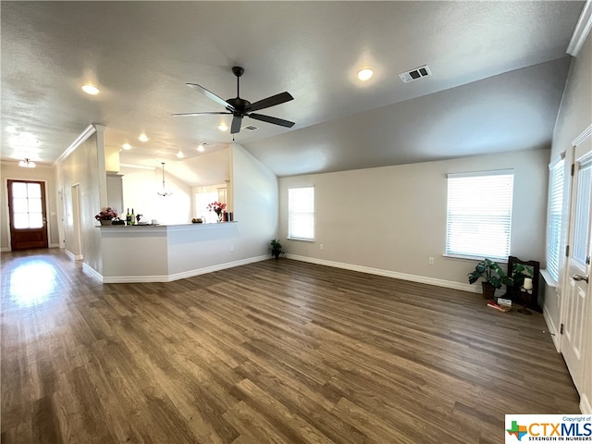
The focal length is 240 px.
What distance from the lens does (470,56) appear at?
2.37 metres

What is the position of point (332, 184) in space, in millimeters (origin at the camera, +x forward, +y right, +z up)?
(5918, 901, 923)

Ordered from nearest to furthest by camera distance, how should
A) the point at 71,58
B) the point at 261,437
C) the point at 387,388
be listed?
the point at 261,437, the point at 387,388, the point at 71,58

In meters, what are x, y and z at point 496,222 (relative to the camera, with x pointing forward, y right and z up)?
(3.97, 3.31, -0.01)

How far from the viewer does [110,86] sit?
2992 millimetres

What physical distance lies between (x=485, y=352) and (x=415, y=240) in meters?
2.56

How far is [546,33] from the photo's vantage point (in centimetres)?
203

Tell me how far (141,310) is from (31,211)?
8.47 m

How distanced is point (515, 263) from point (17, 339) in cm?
656

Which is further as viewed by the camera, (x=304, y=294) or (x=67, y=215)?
(x=67, y=215)

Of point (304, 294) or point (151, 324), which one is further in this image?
point (304, 294)

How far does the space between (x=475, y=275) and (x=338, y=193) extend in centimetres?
312

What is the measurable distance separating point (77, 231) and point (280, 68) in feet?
23.7

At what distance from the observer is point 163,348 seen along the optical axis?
2.48 m

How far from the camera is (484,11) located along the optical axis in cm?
182

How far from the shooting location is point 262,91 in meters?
3.10

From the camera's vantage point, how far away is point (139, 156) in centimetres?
733

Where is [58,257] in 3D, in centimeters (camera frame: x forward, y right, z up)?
(694, -686, -103)

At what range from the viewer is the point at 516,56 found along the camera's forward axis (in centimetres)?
237

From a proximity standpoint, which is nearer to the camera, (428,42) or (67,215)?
(428,42)

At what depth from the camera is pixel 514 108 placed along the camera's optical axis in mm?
3072

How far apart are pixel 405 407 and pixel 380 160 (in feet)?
13.8

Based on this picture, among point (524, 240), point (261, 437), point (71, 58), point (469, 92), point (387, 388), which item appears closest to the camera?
point (261, 437)
